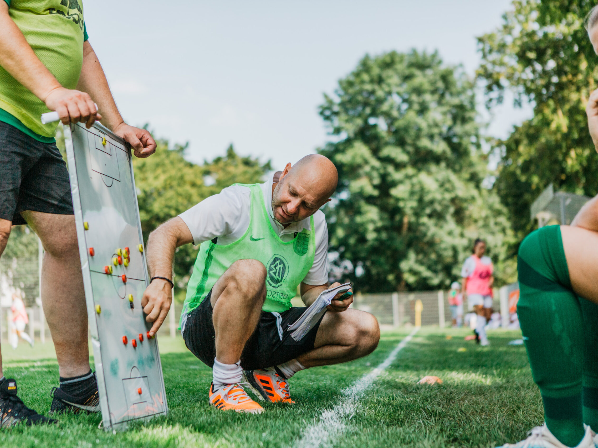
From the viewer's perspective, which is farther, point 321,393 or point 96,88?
point 321,393

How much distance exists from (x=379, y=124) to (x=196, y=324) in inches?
1230

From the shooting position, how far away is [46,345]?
52.6 feet

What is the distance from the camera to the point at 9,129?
2463mm

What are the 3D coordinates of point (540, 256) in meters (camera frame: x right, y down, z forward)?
(0.73, 0.10, 1.78)

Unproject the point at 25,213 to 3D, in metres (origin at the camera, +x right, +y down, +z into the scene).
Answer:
(-1.27, -0.05, 2.70)

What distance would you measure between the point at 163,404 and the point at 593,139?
209cm

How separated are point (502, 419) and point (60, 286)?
2.11m

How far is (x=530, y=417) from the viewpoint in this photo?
2587mm

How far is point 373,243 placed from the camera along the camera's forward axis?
32060 mm

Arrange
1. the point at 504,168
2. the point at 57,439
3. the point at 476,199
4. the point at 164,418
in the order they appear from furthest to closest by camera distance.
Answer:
the point at 476,199, the point at 504,168, the point at 164,418, the point at 57,439

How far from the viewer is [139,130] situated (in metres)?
2.96

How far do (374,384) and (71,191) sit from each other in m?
2.69

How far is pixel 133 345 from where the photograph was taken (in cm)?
241

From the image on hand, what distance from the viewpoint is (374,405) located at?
120 inches

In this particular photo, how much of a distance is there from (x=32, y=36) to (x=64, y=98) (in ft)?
1.75

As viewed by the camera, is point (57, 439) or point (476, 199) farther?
point (476, 199)

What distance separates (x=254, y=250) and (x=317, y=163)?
597mm

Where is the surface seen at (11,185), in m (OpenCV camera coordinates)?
(-1.20, -0.16, 2.42)

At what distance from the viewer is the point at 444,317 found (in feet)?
104

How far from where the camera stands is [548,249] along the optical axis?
1762 mm

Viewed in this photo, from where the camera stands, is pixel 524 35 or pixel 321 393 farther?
pixel 524 35

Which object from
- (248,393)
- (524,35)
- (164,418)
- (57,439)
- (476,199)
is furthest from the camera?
(476,199)
